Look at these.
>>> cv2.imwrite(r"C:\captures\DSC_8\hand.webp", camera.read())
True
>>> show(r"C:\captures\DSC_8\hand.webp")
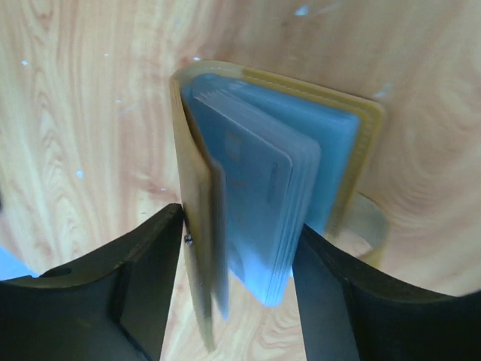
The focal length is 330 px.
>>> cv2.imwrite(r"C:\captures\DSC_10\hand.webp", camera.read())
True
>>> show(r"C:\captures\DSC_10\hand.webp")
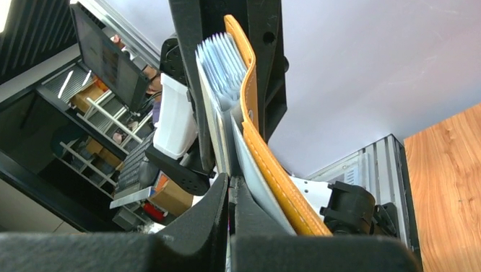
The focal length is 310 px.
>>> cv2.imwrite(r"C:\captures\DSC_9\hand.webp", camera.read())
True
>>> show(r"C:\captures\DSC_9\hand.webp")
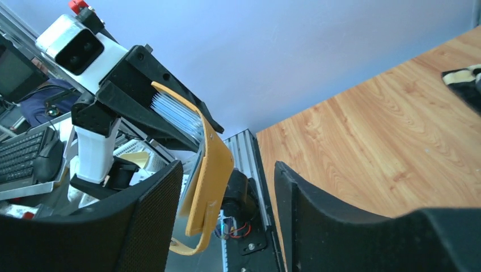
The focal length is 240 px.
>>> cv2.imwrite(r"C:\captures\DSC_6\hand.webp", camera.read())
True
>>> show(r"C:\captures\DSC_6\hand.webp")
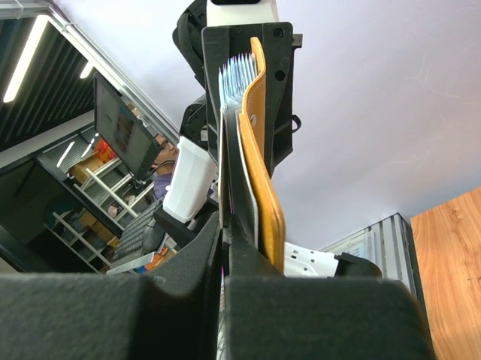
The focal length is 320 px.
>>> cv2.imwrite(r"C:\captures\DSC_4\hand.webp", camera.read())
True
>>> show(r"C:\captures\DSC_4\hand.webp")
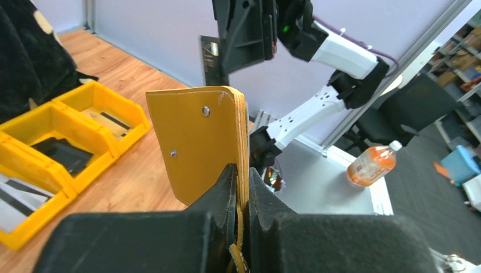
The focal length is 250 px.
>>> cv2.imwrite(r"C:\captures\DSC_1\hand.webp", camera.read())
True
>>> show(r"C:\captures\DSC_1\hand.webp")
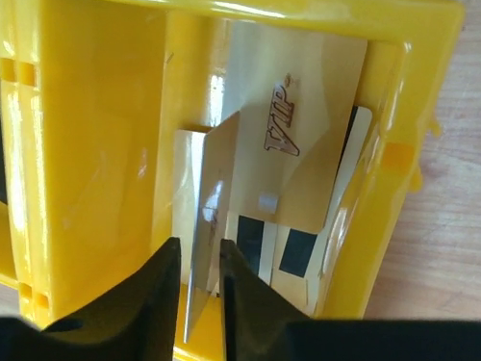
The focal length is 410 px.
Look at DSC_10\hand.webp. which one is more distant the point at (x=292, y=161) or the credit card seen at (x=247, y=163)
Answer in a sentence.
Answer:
Of the pair the point at (x=292, y=161) and the credit card seen at (x=247, y=163), the one farther out is the point at (x=292, y=161).
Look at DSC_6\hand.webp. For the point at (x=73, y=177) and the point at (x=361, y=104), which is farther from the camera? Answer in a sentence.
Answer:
Of the point at (x=73, y=177) and the point at (x=361, y=104), the more remote from the camera is the point at (x=73, y=177).
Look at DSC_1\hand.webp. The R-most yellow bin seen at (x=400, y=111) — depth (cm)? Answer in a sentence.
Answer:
The scene depth at the R-most yellow bin seen at (x=400, y=111) is 9.6 cm.
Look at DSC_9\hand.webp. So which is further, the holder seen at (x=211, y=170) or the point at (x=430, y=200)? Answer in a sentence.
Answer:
Of the holder seen at (x=211, y=170) and the point at (x=430, y=200), the one with the larger depth is the point at (x=430, y=200).
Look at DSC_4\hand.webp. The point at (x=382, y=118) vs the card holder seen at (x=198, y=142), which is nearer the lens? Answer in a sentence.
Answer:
The point at (x=382, y=118) and the card holder seen at (x=198, y=142) differ in depth, and the closer of them is the card holder seen at (x=198, y=142).
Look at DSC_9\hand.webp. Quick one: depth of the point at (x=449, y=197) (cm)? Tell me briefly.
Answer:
The depth of the point at (x=449, y=197) is 42.9 cm.
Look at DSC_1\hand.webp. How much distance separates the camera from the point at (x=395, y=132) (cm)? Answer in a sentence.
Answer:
The point at (x=395, y=132) appears at a camera distance of 9.8 cm.
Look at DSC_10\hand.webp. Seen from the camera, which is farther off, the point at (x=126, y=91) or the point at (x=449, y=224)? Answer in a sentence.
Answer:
Comparing how far the point at (x=126, y=91) and the point at (x=449, y=224) are from the camera, the farther is the point at (x=126, y=91).
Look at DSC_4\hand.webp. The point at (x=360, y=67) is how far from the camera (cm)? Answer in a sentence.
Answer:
The z-distance from the camera to the point at (x=360, y=67) is 49.7 cm.
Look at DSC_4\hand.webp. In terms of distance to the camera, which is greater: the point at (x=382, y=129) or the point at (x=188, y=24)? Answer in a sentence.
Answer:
In terms of distance to the camera, between the point at (x=382, y=129) and the point at (x=188, y=24) the larger belongs to the point at (x=382, y=129).
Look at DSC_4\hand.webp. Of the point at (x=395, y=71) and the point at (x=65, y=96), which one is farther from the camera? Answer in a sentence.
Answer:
Of the point at (x=65, y=96) and the point at (x=395, y=71), the camera is farther from the point at (x=395, y=71).
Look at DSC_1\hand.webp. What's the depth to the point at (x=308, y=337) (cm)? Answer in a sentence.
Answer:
Relative to the camera, the point at (x=308, y=337) sits at a depth of 3.5 cm.
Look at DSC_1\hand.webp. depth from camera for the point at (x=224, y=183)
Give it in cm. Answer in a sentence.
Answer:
The z-distance from the camera to the point at (x=224, y=183) is 18.3 cm.
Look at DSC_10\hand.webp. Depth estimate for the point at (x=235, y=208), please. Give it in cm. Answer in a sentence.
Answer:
The point at (x=235, y=208) lies at roughly 10.0 cm from the camera.
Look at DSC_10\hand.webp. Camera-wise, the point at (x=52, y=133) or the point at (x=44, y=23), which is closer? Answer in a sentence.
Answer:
Between the point at (x=52, y=133) and the point at (x=44, y=23), the lens is nearest to the point at (x=44, y=23).
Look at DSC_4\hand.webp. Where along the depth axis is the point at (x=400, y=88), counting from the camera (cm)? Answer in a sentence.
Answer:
Seen from the camera, the point at (x=400, y=88) lies at a depth of 259.2 cm.
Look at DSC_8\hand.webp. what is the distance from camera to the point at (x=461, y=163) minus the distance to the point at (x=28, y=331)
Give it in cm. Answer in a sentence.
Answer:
Relative to the point at (x=28, y=331), the point at (x=461, y=163) is further back by 6.7 cm.
